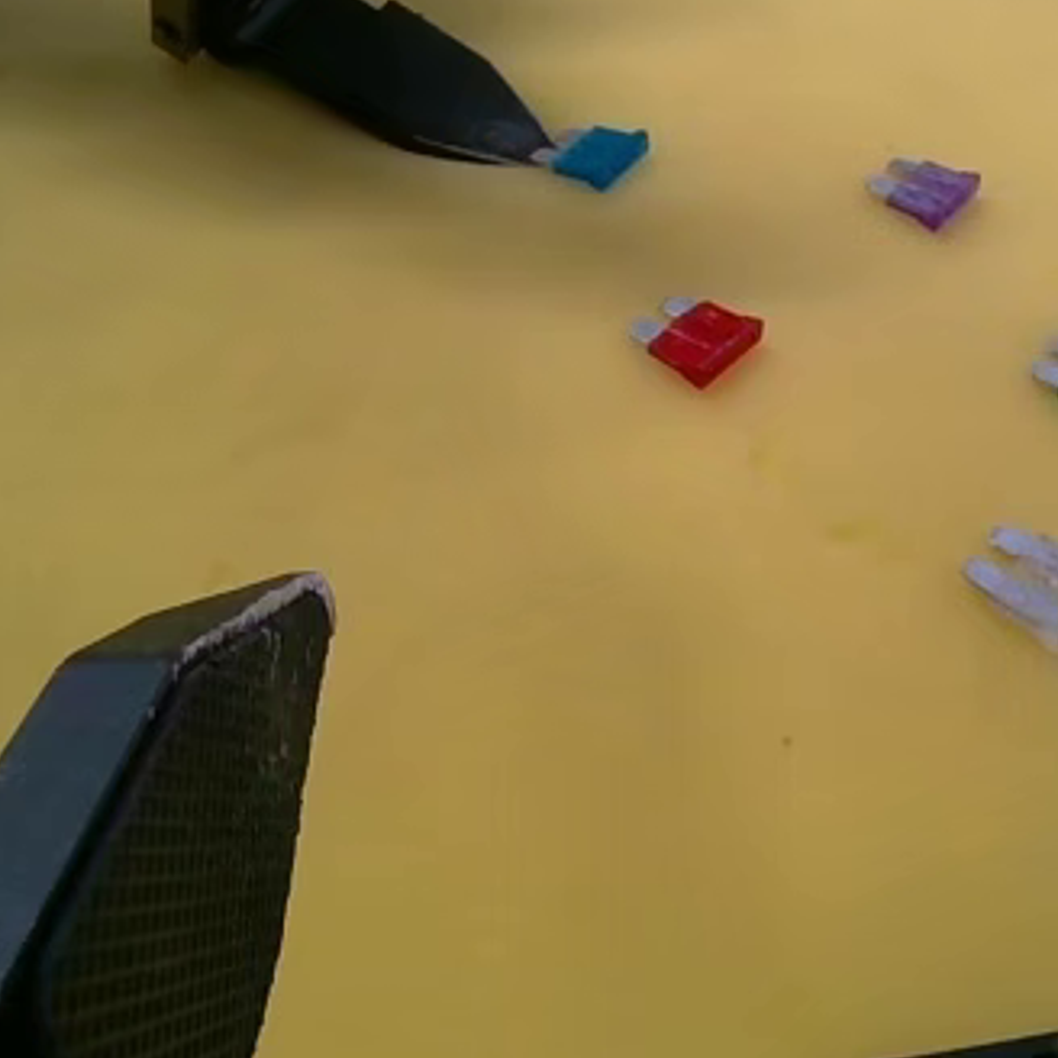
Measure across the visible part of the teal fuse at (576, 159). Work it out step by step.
Real span ≈ 2.1 cm
Edge pixels: (537, 159), (643, 159)
Span in the image = 643 - 537 = 106 px
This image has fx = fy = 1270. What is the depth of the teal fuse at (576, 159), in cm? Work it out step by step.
Distance from the camera = focal length * real span / span in the image = 1270 * 2.1 / 106 = 25.2 cm
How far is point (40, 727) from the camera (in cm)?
7.1
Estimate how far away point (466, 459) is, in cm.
19.5
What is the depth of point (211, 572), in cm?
17.6
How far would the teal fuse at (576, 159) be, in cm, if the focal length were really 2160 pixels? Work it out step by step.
Distance from the camera = focal length * real span / span in the image = 2160 * 2.1 / 106 = 42.8 cm
